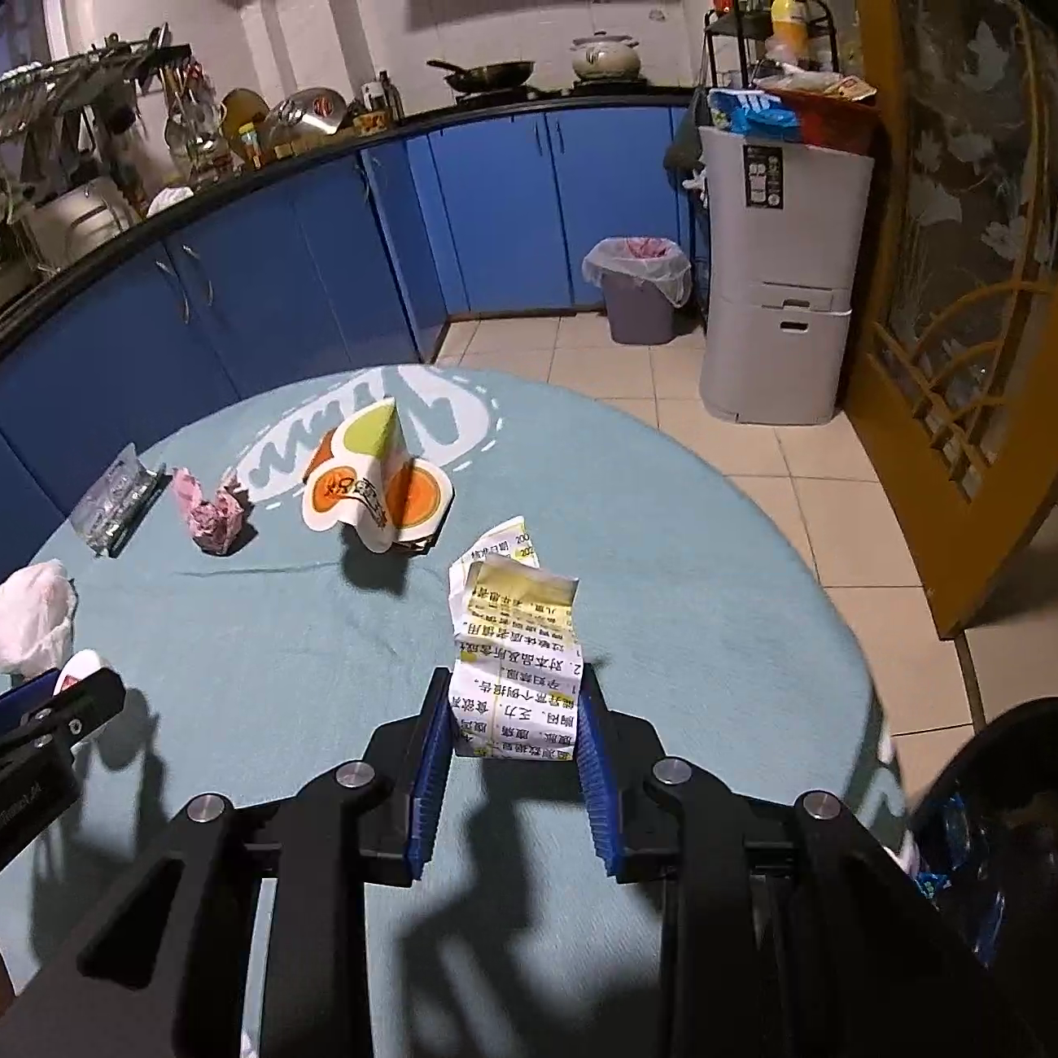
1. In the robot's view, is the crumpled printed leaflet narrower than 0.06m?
Yes.
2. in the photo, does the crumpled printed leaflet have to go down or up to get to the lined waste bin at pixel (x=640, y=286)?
Up.
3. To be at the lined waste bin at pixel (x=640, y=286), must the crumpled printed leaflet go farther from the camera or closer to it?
Farther.
